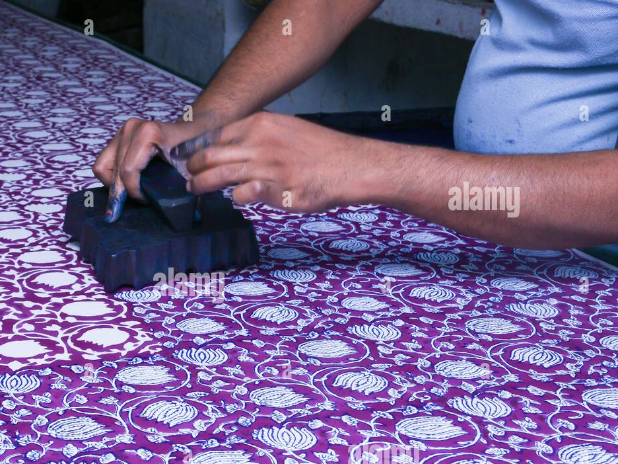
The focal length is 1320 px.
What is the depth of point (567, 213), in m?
1.113
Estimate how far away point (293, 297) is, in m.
1.203
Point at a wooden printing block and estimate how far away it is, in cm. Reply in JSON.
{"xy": [158, 240], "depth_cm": 120.8}
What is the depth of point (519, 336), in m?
1.123
